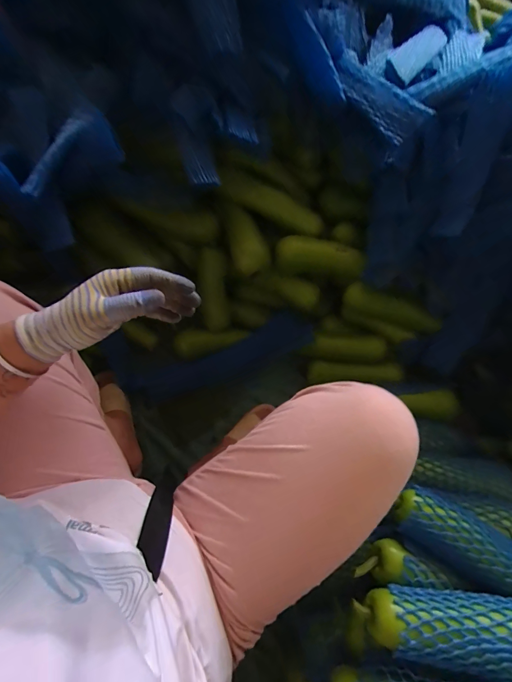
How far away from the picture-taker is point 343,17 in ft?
1.777

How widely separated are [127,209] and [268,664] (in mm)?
896

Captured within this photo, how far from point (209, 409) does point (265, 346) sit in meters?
0.191

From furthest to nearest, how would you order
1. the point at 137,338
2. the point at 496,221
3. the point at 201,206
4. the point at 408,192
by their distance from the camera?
the point at 137,338
the point at 201,206
the point at 408,192
the point at 496,221

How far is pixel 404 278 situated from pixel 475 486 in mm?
372

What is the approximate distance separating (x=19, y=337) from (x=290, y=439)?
0.297m

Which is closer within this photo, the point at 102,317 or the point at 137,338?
the point at 102,317

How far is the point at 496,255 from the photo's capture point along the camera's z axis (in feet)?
1.759

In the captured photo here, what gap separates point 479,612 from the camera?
0.383m

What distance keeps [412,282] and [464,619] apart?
499 mm

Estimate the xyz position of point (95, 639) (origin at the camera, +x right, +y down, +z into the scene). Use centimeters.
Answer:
(-9.5, 17.6, 19.3)

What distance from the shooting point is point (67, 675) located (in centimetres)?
16.7

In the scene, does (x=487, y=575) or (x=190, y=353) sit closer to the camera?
(x=487, y=575)

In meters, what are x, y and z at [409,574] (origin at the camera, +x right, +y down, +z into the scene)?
(0.202, 0.308, 0.432)

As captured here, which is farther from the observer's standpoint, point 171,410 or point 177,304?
point 171,410

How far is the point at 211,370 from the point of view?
29.23 inches

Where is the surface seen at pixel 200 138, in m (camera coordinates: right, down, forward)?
(-0.089, -0.327, 0.528)

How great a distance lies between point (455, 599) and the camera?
15.60 inches

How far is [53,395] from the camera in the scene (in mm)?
395

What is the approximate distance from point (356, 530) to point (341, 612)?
0.224m

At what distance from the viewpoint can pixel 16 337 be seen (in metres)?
0.312

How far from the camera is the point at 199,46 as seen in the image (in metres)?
0.506

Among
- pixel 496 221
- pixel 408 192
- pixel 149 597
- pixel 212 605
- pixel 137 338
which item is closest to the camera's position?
pixel 149 597
